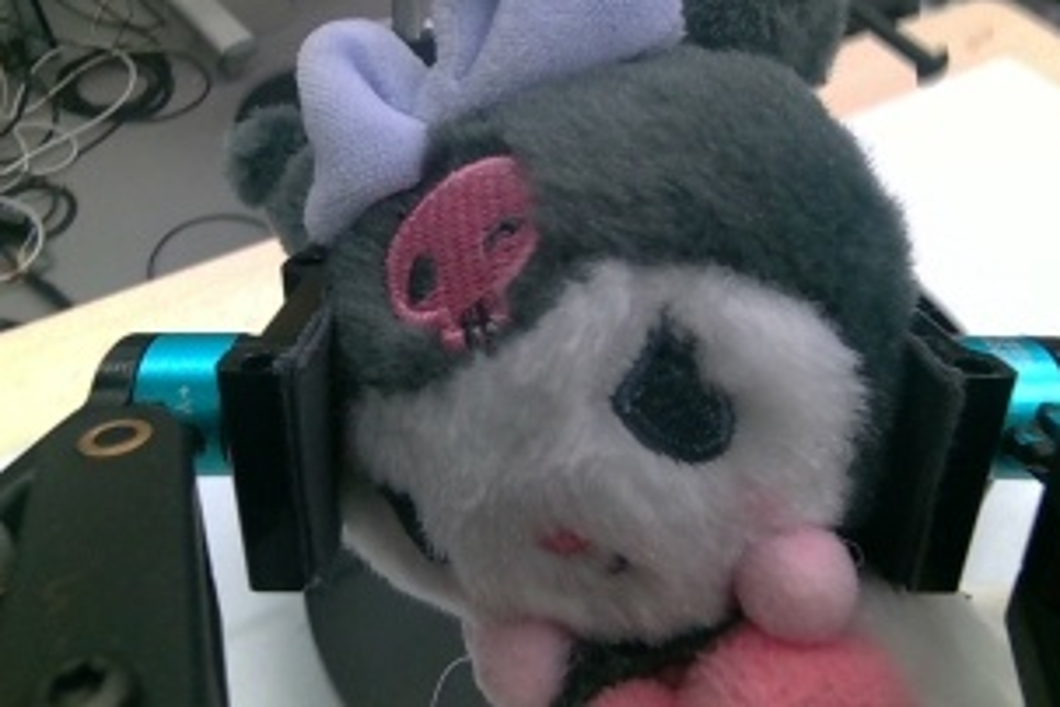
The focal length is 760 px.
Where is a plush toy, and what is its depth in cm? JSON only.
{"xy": [596, 208], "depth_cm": 7.7}
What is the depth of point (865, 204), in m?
0.078
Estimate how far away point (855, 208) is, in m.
0.077
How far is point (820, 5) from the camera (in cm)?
8.6
